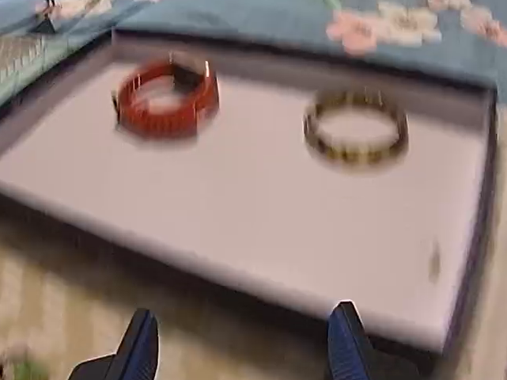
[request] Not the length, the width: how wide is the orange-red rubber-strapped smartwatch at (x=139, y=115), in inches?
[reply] about 2.7 in
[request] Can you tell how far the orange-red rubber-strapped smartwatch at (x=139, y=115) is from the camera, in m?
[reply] about 0.293 m
